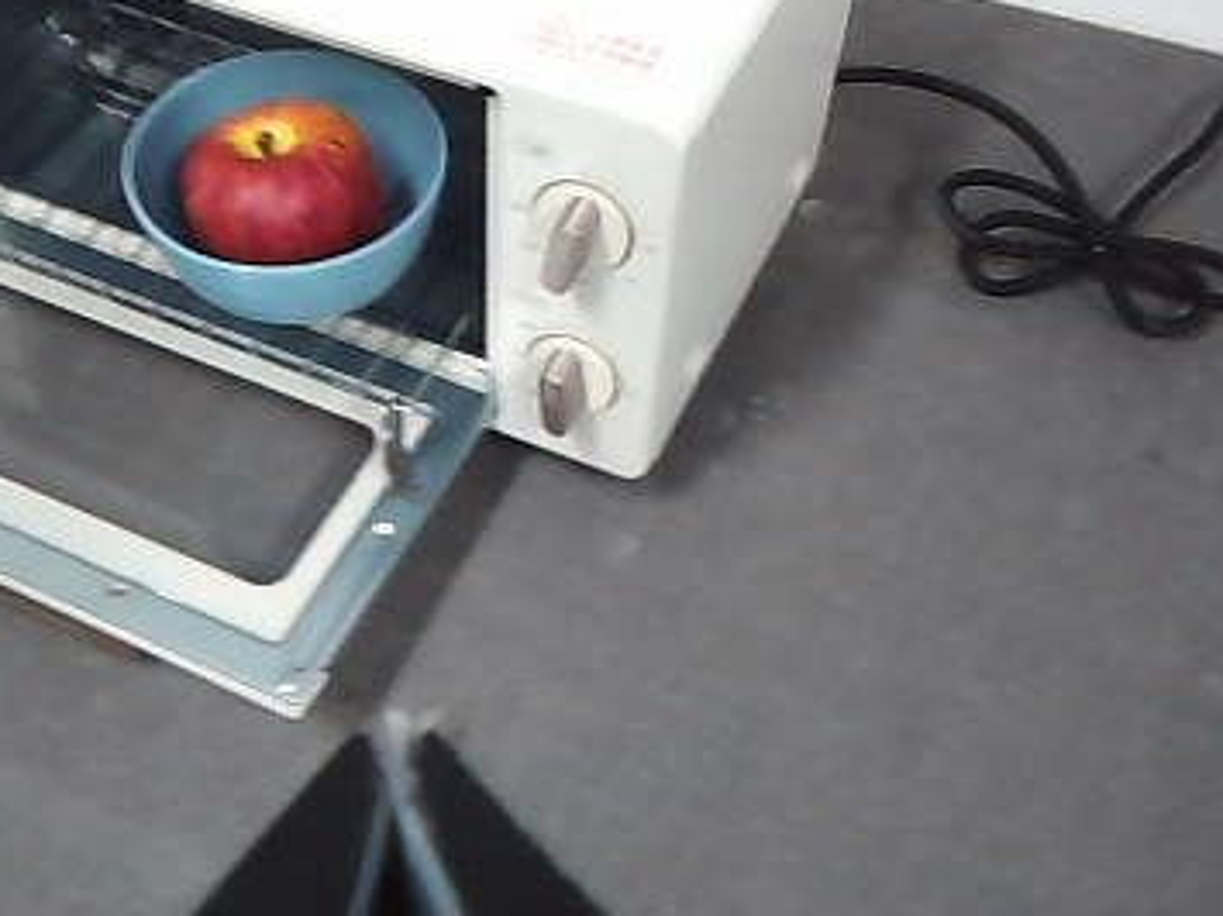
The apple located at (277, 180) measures 7 centimeters across.
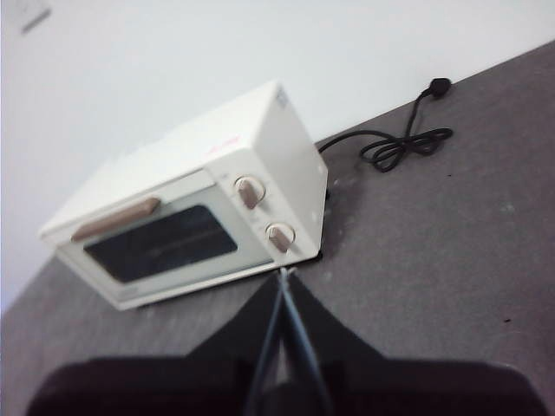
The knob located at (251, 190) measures 4 centimeters across.
